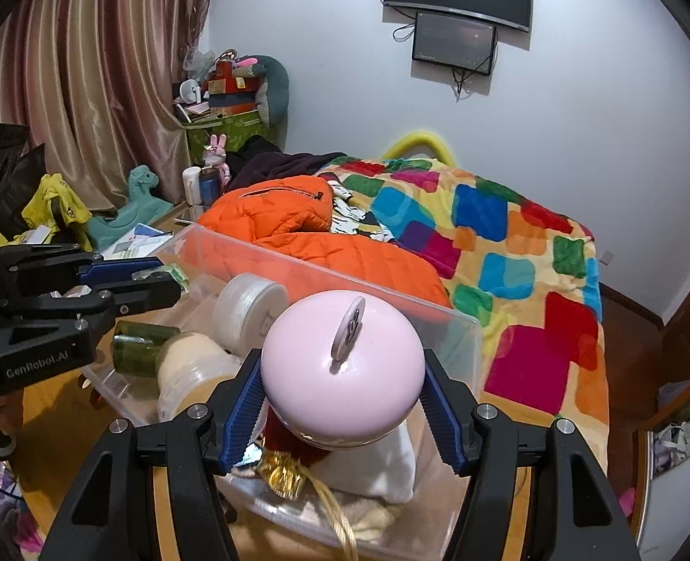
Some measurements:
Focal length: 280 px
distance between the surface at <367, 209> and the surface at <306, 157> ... 50 centimeters
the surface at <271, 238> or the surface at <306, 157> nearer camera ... the surface at <271, 238>
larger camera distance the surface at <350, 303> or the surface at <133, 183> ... the surface at <133, 183>
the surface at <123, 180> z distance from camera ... 134 centimeters
